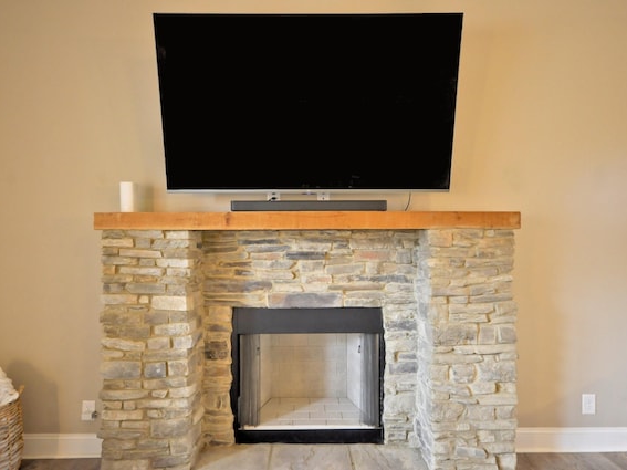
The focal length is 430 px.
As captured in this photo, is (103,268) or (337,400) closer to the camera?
(103,268)

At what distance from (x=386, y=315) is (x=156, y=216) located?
1312 millimetres

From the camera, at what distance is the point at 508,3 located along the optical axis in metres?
2.40

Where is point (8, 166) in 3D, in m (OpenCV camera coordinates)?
(-1.69, -0.38, 2.38)

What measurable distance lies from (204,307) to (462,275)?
137 centimetres

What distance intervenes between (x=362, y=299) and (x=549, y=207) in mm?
1174

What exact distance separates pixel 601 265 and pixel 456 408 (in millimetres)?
1210

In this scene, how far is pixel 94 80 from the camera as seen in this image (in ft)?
7.77

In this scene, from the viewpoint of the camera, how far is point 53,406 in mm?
2417

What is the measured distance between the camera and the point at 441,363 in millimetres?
2132

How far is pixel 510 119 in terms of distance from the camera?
2430 mm

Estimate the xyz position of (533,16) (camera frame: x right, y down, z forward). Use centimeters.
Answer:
(121, -121, 241)

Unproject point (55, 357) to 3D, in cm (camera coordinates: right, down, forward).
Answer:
(-145, 69, 242)

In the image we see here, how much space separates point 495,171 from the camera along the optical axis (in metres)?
2.43

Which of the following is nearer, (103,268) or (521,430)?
(103,268)

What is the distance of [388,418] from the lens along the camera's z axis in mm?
2416

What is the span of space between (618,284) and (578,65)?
1.25 meters

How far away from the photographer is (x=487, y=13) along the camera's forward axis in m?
2.40

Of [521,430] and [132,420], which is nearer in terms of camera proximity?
[132,420]

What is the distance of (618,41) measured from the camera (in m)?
2.43

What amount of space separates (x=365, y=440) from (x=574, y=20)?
2.61 m
